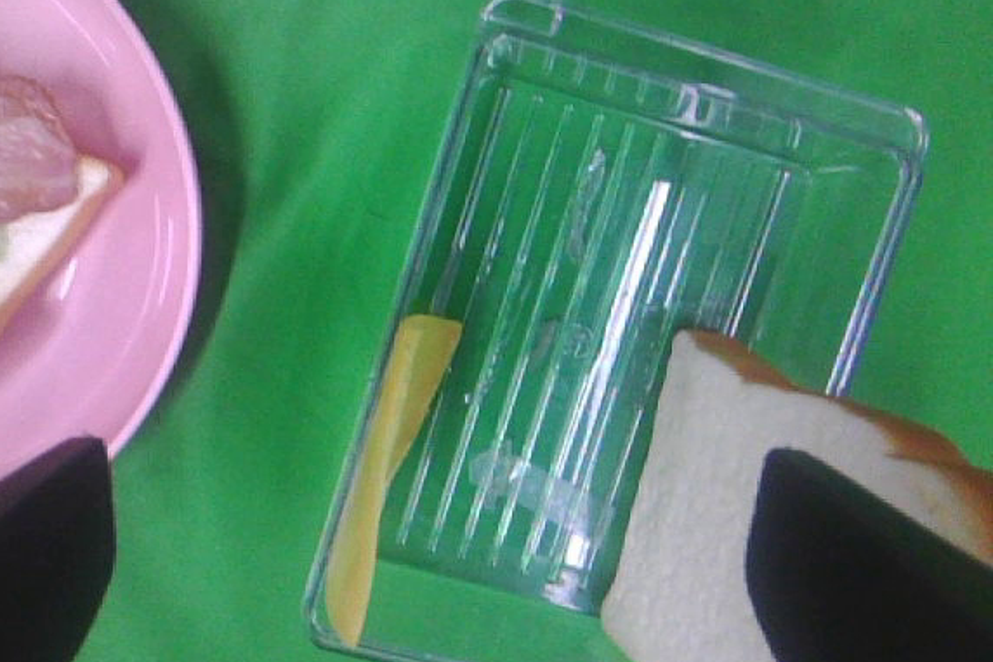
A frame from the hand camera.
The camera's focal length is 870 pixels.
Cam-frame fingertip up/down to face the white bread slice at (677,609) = down
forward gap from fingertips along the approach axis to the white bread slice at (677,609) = 4 inches
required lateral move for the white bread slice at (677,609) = right
